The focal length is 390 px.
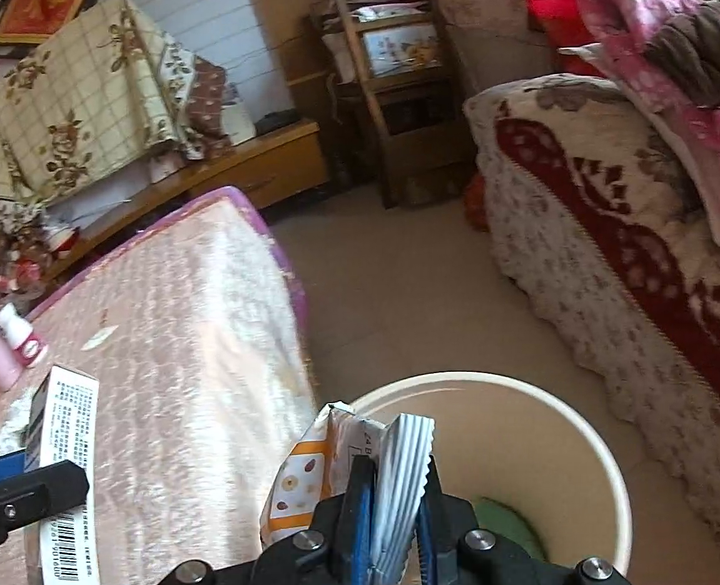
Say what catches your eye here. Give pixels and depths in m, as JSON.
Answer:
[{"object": "round cream bin", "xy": [582, 443], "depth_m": 0.239}]

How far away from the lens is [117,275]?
1.944 feet

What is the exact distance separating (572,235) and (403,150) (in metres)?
0.888

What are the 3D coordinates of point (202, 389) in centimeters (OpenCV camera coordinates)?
(-12.5, 7.2, 27.8)

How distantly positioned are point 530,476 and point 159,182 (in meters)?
1.810

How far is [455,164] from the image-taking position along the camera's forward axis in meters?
1.373

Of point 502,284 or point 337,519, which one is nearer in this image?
point 337,519

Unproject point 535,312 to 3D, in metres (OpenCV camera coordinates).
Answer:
(0.417, 0.036, 0.852)

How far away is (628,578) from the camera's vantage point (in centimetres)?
35.4

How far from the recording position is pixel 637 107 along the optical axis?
1.319ft

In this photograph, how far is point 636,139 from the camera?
1.306ft

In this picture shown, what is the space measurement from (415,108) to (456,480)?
1354 mm

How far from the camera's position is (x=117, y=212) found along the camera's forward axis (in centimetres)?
148.4

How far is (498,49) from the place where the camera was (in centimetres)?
120.3

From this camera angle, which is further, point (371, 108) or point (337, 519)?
point (371, 108)

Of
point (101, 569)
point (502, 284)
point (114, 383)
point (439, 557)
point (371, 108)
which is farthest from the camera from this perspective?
point (371, 108)

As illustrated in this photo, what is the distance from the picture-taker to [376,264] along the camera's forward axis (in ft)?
3.999

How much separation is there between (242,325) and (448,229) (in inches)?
38.43
